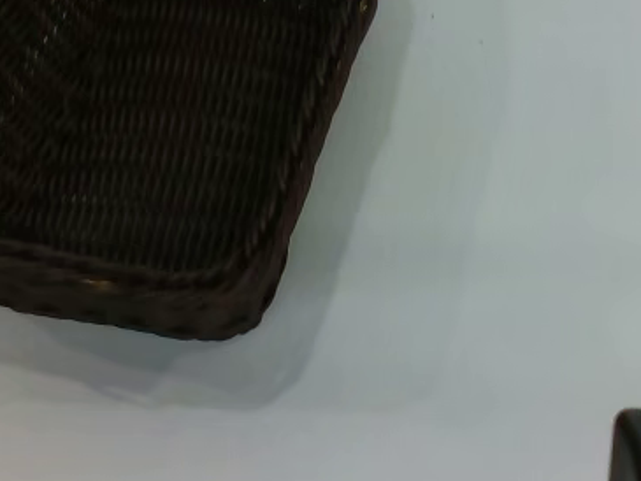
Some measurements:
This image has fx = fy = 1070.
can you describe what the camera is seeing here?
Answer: a dark brown, nearly black woven basket sits at the upper left on a pale, plain surface, with soft shadows beside it. the rest of the surface is mostly bare, and a small piece of something dark pokes in at the lower right edge.
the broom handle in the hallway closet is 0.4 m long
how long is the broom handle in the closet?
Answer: 0.4 m
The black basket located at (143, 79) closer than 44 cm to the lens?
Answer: No
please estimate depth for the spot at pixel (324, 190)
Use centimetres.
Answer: Approximately 56.8 cm
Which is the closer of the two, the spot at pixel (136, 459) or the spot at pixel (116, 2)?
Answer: The spot at pixel (136, 459)
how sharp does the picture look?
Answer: a bit soft and grainy
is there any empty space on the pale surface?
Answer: yes, plenty
